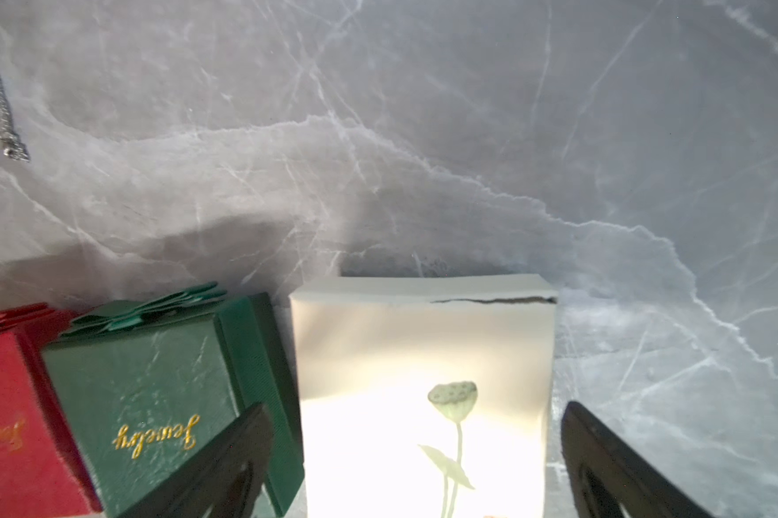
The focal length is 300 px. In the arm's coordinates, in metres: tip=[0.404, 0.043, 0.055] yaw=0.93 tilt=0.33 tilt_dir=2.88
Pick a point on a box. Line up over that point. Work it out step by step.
Box: at (425, 357)
Going straight down, the gripper lands at: (418, 408)
Offset right in the picture: about 0.003 m
Offset up in the picture: about 0.017 m
Picture right, in the arm's axes = (cos(yaw), sin(yaw)) = (cos(0.93), sin(0.93)) = (0.598, 0.802)
Picture up, in the arm's axes = (-sin(yaw), cos(yaw)) = (-0.802, 0.598)
Move = offset right * picture right + offset up * picture up = 0.003 * (0.598, 0.802) + 0.017 * (-0.802, 0.598) = (-0.012, 0.013) m
New position = tip + move = (0.404, 0.043) + (-0.012, 0.013) = (0.392, 0.056) m
Distance to move = sqrt((-0.012)^2 + 0.013^2) = 0.018 m
Lined up before the move (within 0.02 m)? 0.018 < 0.02, so yes
